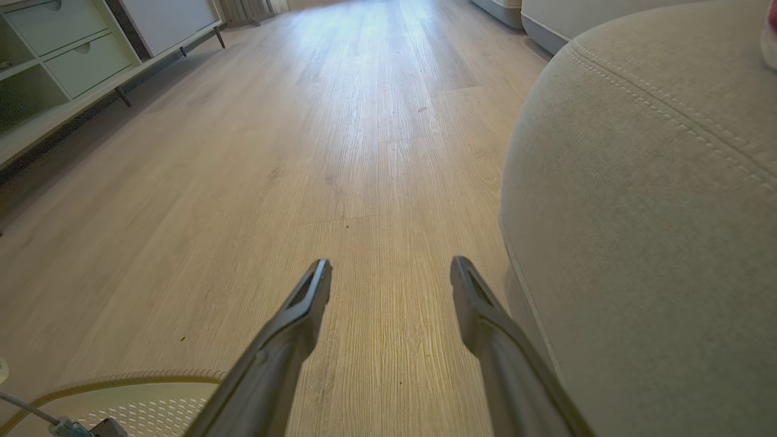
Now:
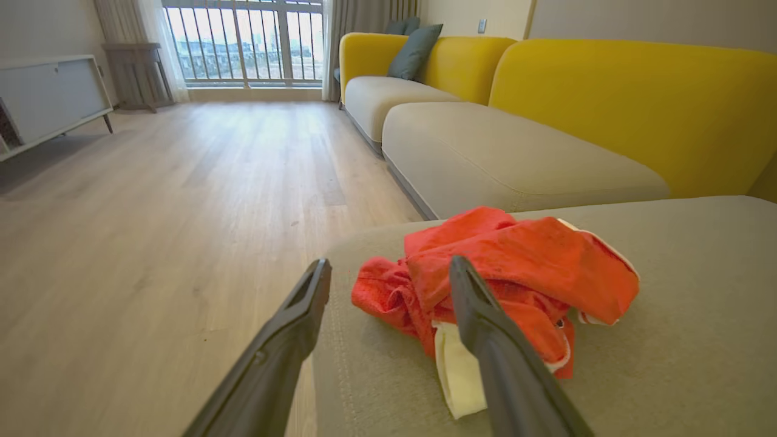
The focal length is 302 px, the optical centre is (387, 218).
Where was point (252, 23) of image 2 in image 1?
out of view
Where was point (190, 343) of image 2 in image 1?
[333, 229]
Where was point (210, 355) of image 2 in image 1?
[355, 241]
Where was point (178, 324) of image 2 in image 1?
[316, 210]
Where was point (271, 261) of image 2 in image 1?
[402, 148]
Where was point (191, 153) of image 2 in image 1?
[299, 54]
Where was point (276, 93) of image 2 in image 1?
out of view
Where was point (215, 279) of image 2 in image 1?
[346, 167]
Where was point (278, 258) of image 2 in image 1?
[410, 146]
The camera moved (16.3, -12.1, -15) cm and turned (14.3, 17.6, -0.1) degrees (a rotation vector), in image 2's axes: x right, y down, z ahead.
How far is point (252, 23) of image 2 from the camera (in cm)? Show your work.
Match in image 1: out of view, so can't triangulate
Depth by eye ~ 337.6 cm
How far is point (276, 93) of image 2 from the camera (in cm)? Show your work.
Match in image 1: out of view, so can't triangulate
Depth by eye ~ 345.8 cm
